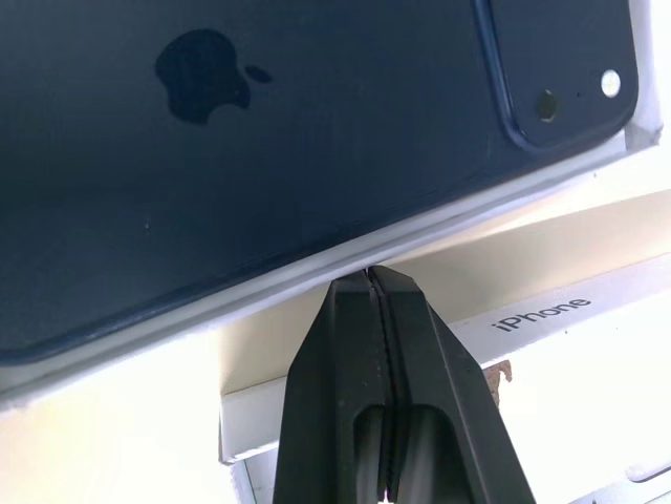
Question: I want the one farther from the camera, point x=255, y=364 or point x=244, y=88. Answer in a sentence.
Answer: Checking point x=255, y=364 against point x=244, y=88, the farther from the camera turns out to be point x=255, y=364.

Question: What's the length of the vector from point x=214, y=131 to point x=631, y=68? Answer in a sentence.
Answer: From point x=214, y=131 to point x=631, y=68 it is 4 in.

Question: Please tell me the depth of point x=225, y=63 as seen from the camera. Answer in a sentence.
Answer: The range from the camera to point x=225, y=63 is 3 in.

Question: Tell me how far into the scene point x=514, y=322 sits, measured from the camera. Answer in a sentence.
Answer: Point x=514, y=322 lies at roughly 4 in from the camera.

